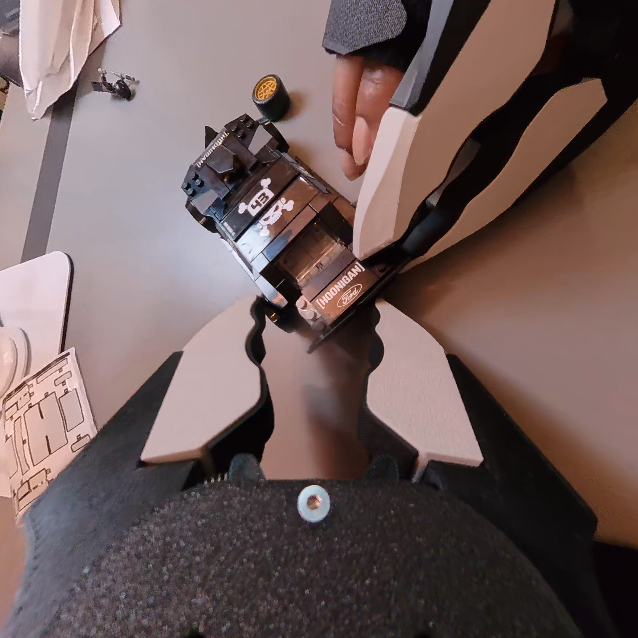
Say whether the white cloth located at x=65, y=41 sits closer to the lens than the spot at pixel x=472, y=176 does.
No.
Say whether the sticker sheet located at x=45, y=424 sits closer to the lens than the spot at pixel x=292, y=253 does.
No.
Say whether the spot at pixel x=439, y=609 sits closer to the lens than the grey table located at x=145, y=193 does.
Yes.
Say whether the spot at pixel x=158, y=329 sits closer to the lens than the spot at pixel x=171, y=480 does.
No.
Say whether the spot at pixel x=213, y=620 sits closer to the lens than the spot at pixel x=185, y=158 does.
Yes.
Give the 3D distance separating the spot at pixel x=213, y=620 and the sticker sheet located at x=45, y=424. I need it in centimeters. No need to be exact. Just the number.
28
